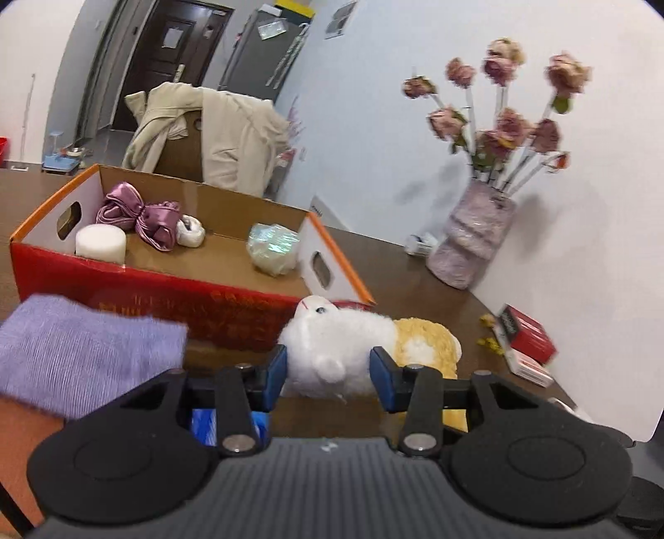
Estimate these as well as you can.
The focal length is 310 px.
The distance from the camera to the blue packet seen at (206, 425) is 16.2 centimetres.
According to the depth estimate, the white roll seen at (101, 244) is 24.3 centimetres from the camera.
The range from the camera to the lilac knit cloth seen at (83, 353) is 12.5 centimetres.
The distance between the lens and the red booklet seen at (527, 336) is 44.4 centimetres.
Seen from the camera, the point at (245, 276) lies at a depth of 36.5 centimetres.
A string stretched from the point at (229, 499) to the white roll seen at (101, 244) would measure 29.9 centimetres.
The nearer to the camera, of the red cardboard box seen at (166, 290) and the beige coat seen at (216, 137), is the red cardboard box.
